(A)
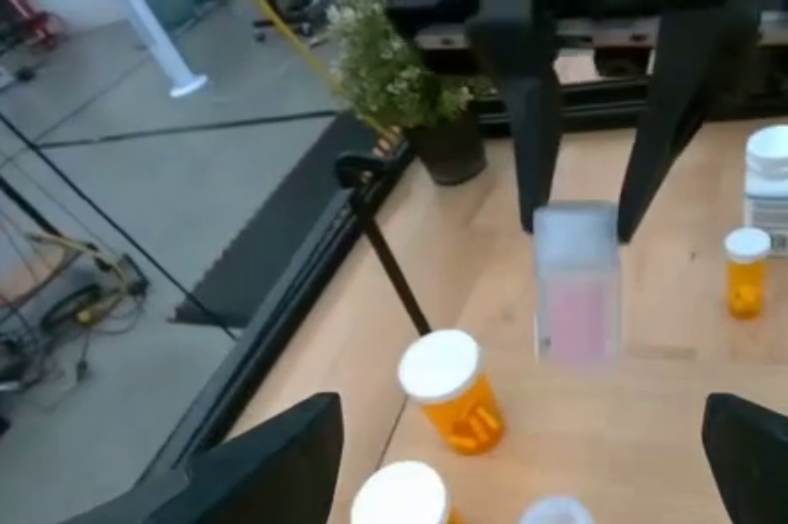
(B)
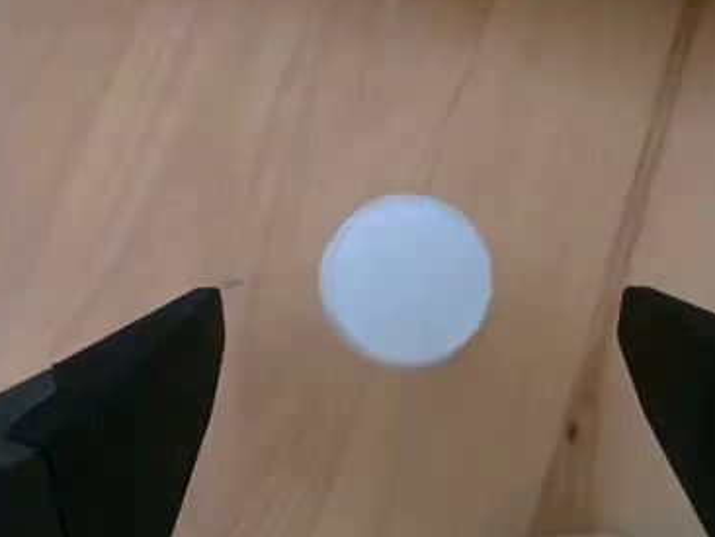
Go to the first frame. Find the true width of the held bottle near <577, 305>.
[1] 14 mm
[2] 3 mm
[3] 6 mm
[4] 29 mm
4

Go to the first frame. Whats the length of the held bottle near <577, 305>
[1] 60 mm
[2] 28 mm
1

